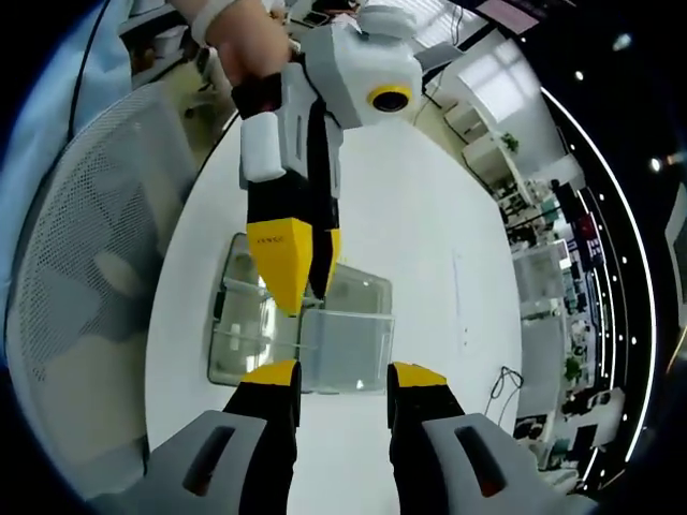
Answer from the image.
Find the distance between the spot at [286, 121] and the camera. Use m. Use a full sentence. The estimated depth of the spot at [286, 121] from the camera is 0.083 metres.
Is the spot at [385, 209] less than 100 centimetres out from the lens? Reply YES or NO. YES
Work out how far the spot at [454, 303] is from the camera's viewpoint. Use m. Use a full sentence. The z-distance from the camera to the spot at [454, 303] is 0.478 metres.
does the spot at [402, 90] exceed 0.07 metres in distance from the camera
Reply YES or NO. YES
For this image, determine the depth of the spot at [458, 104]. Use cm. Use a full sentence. The spot at [458, 104] appears at a camera distance of 333.2 centimetres.
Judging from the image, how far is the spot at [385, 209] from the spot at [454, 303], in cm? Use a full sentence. The vector from the spot at [385, 209] to the spot at [454, 303] has a length of 26.8 centimetres.
